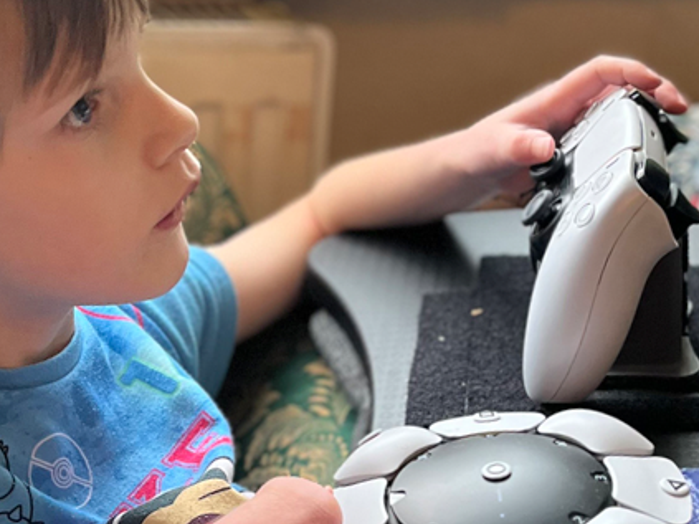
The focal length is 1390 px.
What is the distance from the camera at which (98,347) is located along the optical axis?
0.86 meters

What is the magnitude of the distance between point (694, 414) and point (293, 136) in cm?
74

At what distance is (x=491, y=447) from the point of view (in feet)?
2.17

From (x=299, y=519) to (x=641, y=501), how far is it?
0.16 meters

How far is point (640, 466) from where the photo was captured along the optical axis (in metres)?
0.66

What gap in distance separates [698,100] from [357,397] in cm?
101

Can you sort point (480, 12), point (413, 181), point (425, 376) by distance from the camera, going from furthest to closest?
point (480, 12)
point (413, 181)
point (425, 376)

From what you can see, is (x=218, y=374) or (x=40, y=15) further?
(x=218, y=374)

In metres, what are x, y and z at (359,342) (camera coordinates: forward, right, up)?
(0.92, 0.01, -0.05)

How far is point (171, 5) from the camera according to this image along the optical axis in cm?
141

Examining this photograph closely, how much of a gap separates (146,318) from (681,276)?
0.36m

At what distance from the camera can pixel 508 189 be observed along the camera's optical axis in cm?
99

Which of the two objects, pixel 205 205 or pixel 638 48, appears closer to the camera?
pixel 205 205

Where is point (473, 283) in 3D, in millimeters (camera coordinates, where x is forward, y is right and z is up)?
(961, 85, -15)

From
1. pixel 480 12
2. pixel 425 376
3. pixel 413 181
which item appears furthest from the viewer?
pixel 480 12

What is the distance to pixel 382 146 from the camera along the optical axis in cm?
165

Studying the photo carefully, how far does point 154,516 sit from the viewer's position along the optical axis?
0.74m

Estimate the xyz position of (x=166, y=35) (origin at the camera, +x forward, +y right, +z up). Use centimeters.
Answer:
(132, -17, 22)

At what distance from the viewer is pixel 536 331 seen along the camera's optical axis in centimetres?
76

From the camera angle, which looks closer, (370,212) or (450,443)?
(450,443)

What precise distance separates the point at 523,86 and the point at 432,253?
2.33ft

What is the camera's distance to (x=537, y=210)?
2.63 feet

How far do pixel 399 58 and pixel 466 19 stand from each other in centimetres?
9
